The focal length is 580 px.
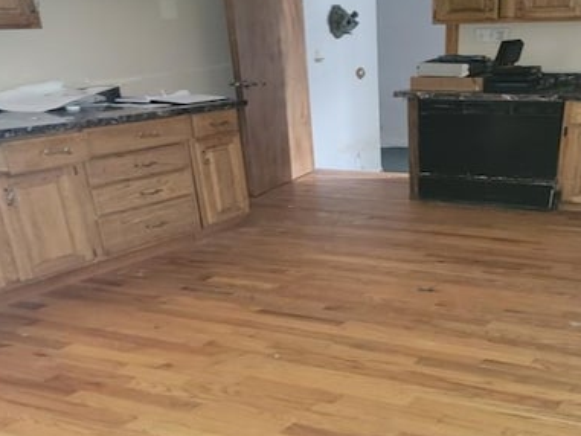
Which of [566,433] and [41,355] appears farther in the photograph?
[41,355]

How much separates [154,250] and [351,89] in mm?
3178

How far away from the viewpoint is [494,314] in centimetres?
243

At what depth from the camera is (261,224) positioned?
381cm

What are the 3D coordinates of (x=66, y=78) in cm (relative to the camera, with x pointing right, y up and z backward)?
(-131, 82, -349)

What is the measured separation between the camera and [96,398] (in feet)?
6.88

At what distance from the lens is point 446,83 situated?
3694 millimetres

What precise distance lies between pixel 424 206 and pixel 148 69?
2091 mm

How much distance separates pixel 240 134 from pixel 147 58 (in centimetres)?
79

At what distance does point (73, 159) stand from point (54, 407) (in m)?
1.33

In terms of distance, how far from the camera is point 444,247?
10.5 ft

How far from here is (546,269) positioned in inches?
111

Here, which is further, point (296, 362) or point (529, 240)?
point (529, 240)

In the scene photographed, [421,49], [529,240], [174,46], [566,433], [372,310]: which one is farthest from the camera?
[421,49]

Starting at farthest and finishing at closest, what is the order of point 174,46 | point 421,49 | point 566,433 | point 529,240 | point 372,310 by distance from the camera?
point 421,49 > point 174,46 > point 529,240 > point 372,310 > point 566,433

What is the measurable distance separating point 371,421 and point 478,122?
2.39m

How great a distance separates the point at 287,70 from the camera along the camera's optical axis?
4735mm

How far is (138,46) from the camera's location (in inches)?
152

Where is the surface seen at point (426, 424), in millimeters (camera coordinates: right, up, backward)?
(428, -647, -1808)

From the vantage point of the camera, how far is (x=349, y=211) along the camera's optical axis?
3.95m

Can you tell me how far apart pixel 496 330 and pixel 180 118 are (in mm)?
2058

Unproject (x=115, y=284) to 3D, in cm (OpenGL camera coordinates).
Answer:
(-89, -34, -307)

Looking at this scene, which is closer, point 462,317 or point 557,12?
point 462,317
